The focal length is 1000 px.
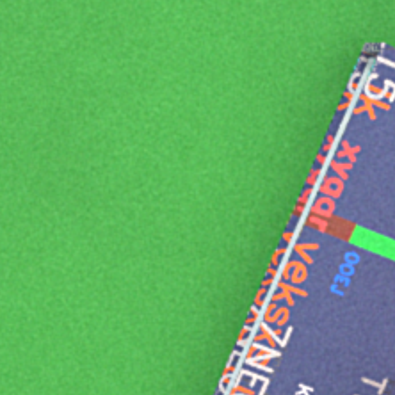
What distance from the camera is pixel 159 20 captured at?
0.21m

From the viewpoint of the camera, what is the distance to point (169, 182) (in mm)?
220

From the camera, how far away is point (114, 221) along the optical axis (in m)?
0.22

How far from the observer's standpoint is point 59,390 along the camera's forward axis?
0.736ft
